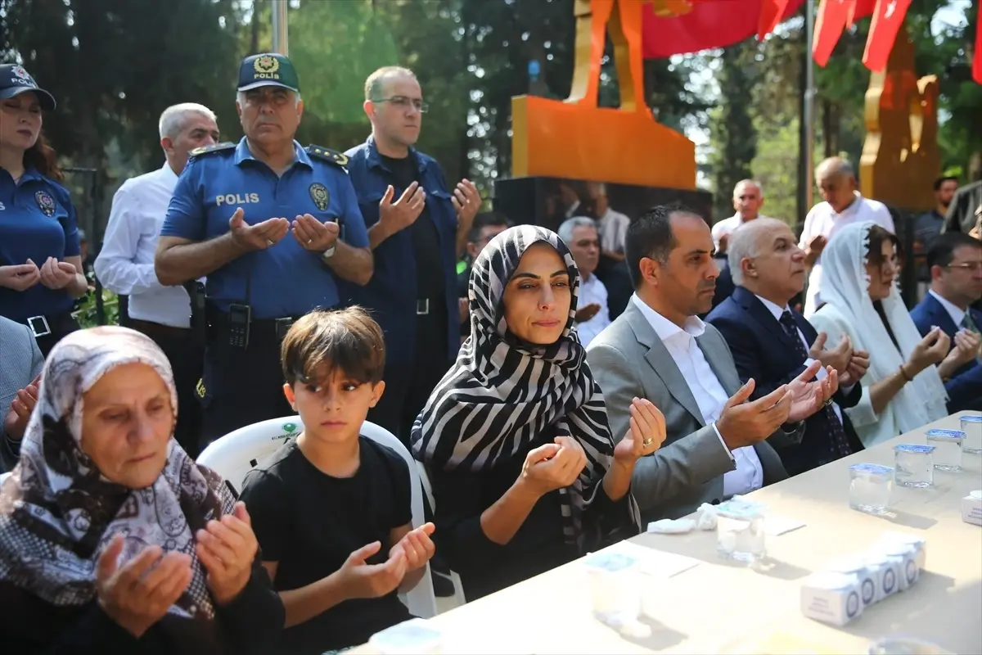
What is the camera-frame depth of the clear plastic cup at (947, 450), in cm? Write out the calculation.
Edge pixels: (945, 428), (945, 471)
True span parallel to the image plane ≈ 12.3 cm
Apparent span = 471 − 428 = 43 px
Focal length ≈ 890 px
Depth = focal length × true span ÷ apparent span = 890 × 12.3 ÷ 43 = 254.6 cm
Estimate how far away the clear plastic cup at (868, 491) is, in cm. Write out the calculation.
Edge pixels: (871, 463), (871, 513)
True span parallel to the image plane ≈ 11.5 cm
Apparent span = 513 − 463 = 50 px
Depth = focal length × true span ÷ apparent span = 890 × 11.5 ÷ 50 = 204.7 cm
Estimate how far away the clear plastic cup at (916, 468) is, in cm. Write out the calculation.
Edge pixels: (913, 444), (913, 487)
True span parallel to the image plane ≈ 11.2 cm
Apparent span = 487 − 444 = 43 px
Depth = focal length × true span ÷ apparent span = 890 × 11.2 ÷ 43 = 231.8 cm
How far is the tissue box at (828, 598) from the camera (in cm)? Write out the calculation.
Edge pixels: (799, 598), (862, 598)
True span parallel to the image plane ≈ 10.0 cm
Apparent span = 862 − 799 = 63 px
Depth = focal length × true span ÷ apparent span = 890 × 10.0 ÷ 63 = 141.3 cm
